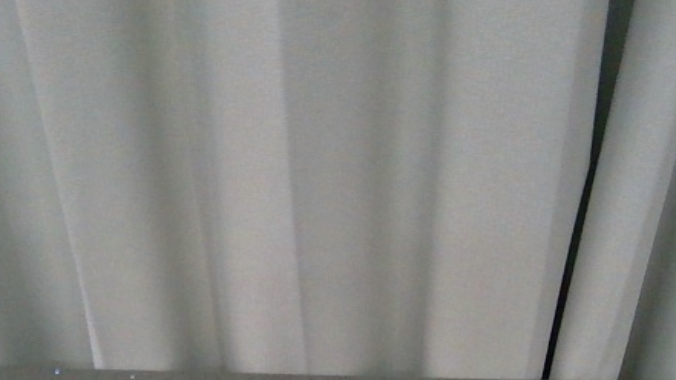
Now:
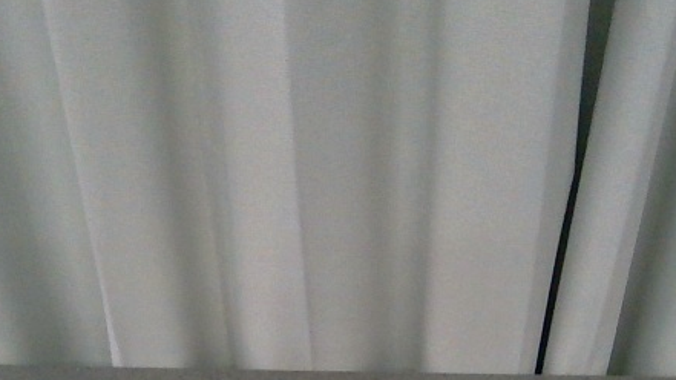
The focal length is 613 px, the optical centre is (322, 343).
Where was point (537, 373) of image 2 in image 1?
[544, 378]
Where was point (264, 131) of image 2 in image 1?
[254, 118]
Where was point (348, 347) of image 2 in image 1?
[345, 349]
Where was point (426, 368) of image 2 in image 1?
[428, 372]
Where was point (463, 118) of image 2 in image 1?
[472, 106]
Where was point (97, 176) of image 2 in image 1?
[73, 167]
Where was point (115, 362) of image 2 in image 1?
[97, 363]
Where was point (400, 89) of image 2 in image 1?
[403, 73]
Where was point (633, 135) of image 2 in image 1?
[656, 126]
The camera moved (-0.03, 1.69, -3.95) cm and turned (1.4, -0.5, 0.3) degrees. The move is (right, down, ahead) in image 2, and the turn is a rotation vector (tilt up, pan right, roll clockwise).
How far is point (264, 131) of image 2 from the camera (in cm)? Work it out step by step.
Same point in image 1: (254, 118)
Lens distortion: small
Without the rotation = (254, 118) rotated by (-1.4, 0.5, -0.3) degrees = (259, 135)
Shift in x = 259 − 264 = -5 px, too small to triangulate
Estimated depth ≈ 52.2 cm
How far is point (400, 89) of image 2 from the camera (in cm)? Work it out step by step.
Same point in image 1: (403, 73)
Lens distortion: small
Without the rotation = (403, 73) rotated by (-1.4, 0.5, -0.3) degrees = (406, 90)
Shift in x = 406 − 400 = 6 px, too small to triangulate
Estimated depth ≈ 52.0 cm
